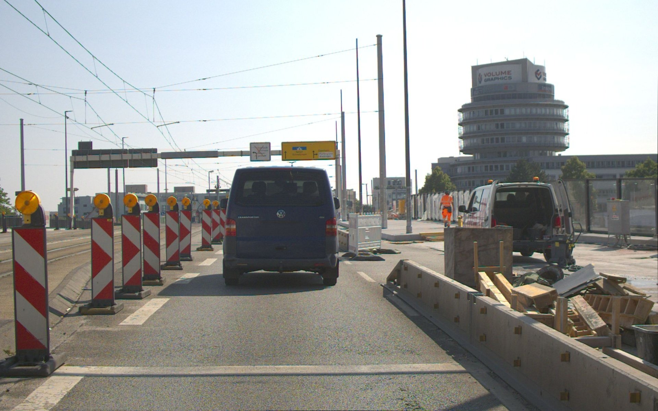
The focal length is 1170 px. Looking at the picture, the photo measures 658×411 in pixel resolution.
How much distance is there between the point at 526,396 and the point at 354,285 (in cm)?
1089

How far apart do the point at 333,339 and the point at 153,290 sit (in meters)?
5.44

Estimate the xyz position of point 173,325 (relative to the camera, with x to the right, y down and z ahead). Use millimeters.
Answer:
(-1782, 1430, 13631)

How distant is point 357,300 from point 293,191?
2381 millimetres

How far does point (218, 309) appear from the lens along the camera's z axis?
1527cm

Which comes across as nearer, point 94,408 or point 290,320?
point 94,408

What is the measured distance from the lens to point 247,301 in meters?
16.3

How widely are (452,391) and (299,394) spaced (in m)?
1.17

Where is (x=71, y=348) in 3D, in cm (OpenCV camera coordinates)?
(-247, 142, 1136)

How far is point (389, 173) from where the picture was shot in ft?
193

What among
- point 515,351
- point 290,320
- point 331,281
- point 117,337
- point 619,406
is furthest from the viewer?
point 331,281

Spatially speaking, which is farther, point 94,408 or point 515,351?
point 515,351

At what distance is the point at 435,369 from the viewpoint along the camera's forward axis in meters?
10.1

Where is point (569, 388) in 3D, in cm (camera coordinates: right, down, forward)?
(156, 120, 756)

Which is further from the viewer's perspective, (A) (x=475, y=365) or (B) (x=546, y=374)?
(A) (x=475, y=365)

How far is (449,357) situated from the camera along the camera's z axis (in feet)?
35.7

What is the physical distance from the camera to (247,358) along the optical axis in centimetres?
1077

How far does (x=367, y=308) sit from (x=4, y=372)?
6574 millimetres

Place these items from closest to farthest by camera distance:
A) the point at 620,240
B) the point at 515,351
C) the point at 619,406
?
the point at 619,406
the point at 515,351
the point at 620,240

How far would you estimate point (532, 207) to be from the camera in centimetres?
3037

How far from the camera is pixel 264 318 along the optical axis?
14261mm

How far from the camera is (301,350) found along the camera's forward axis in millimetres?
11394

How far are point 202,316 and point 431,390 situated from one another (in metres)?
5.74
